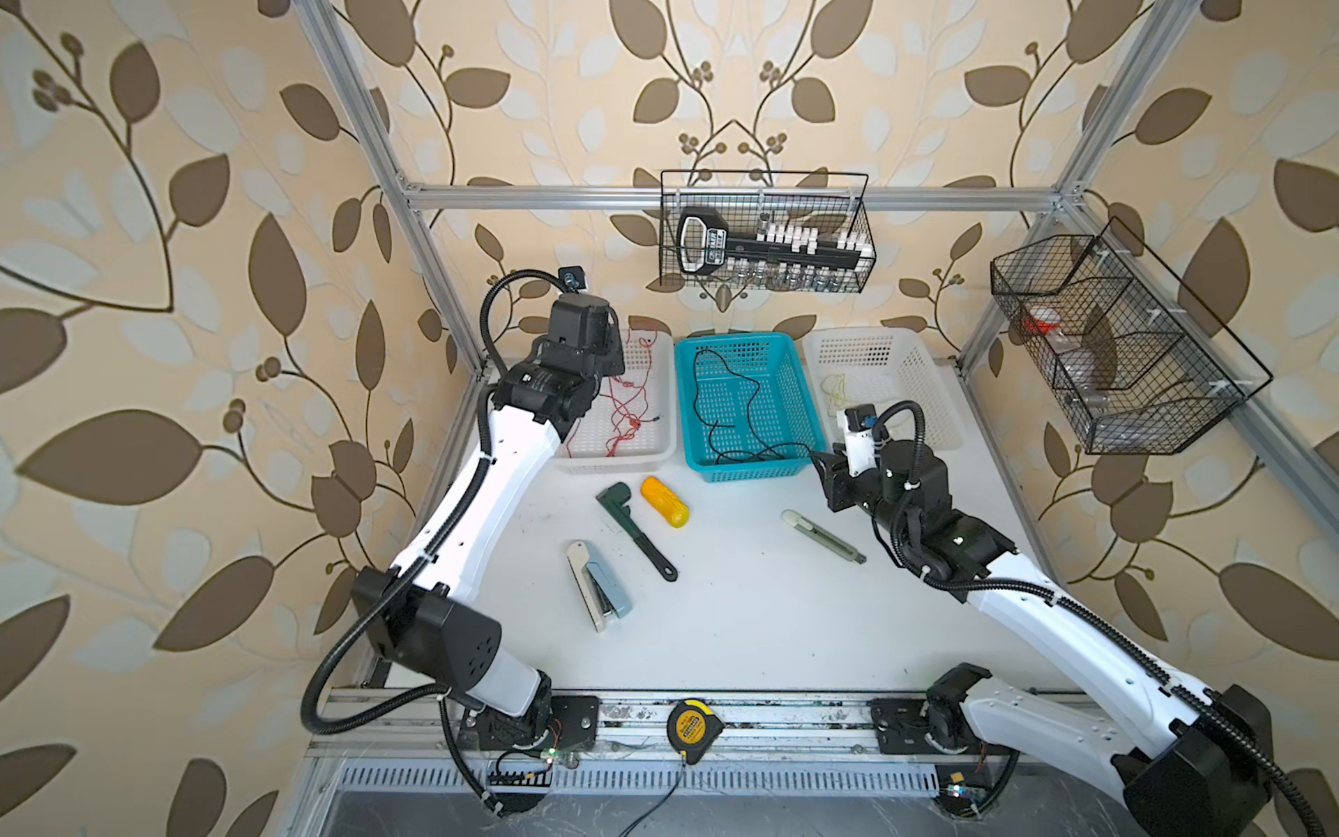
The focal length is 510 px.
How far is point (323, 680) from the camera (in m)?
0.374
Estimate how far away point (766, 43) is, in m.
0.764
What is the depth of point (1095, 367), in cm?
80.4
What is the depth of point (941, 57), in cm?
77.6
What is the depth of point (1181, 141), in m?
0.723
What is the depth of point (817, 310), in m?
1.154
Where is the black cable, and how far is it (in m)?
(790, 444), 1.064 m
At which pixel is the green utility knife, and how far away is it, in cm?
(789, 516), 96.4 cm
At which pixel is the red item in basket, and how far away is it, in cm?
(1037, 325), 82.0 cm
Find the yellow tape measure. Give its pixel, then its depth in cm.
(692, 727), 72.0 cm
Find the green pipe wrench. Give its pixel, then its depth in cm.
(670, 572), 89.8 cm
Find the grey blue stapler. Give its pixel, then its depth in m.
(604, 591), 0.854 m
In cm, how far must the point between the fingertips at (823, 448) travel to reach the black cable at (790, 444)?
28.4
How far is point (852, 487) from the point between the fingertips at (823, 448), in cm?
11.5
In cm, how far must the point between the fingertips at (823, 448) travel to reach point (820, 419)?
22.5
